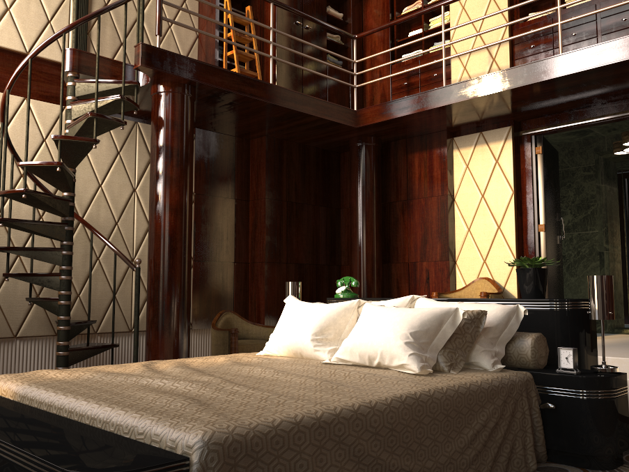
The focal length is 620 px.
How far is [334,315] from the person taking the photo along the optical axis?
2.81 meters

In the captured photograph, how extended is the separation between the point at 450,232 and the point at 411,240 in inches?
16.7

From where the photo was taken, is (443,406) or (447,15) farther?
(447,15)

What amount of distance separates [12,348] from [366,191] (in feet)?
10.8

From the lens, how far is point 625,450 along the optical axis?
8.01 feet

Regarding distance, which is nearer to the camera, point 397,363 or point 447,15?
point 397,363

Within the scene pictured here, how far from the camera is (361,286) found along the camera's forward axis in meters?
5.87

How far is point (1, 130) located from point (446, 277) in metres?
3.78

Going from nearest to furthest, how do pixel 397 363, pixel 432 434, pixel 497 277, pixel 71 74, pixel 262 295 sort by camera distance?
1. pixel 432 434
2. pixel 397 363
3. pixel 71 74
4. pixel 497 277
5. pixel 262 295

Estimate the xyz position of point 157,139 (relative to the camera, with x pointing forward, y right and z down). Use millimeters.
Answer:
(4432, -1127, -689)

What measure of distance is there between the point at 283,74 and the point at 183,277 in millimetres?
2467

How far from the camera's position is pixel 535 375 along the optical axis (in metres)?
2.54

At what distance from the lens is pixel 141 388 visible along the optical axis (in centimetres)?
201

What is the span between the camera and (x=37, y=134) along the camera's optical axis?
15.3 ft

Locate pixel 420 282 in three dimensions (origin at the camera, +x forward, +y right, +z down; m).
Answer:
(5.84, 1.00, 0.44)

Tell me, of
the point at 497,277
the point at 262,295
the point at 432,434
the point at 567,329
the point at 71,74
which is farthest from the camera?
the point at 262,295

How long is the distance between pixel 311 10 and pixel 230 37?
1107 millimetres

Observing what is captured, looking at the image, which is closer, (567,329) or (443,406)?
(443,406)

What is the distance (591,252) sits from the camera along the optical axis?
20.9 feet

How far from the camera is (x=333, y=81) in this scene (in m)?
6.40

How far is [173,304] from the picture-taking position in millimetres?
4318

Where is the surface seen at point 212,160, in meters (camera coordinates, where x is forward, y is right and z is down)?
(5.78, -0.96, -0.71)

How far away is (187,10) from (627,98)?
11.3 feet
